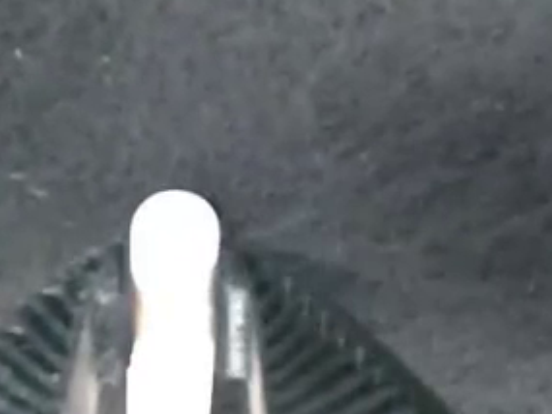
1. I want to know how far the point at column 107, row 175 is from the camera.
Close to 0.119 meters.
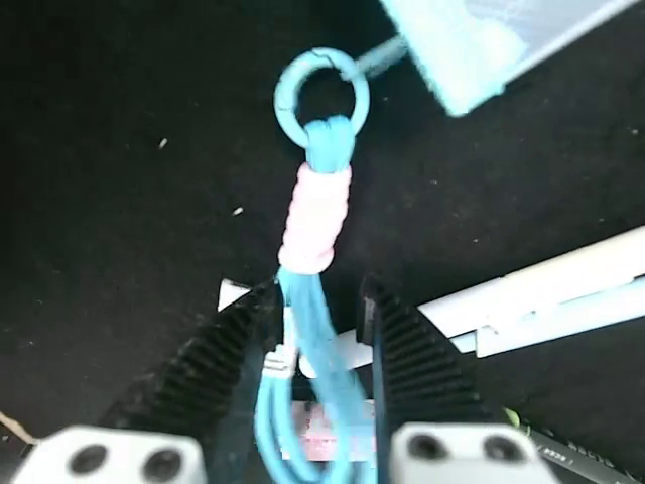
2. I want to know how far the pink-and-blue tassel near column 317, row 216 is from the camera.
Close to 0.124 meters.
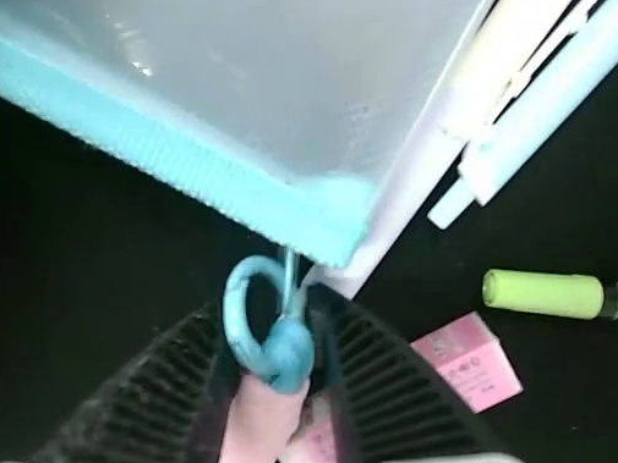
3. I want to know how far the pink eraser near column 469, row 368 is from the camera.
Close to 0.130 meters.
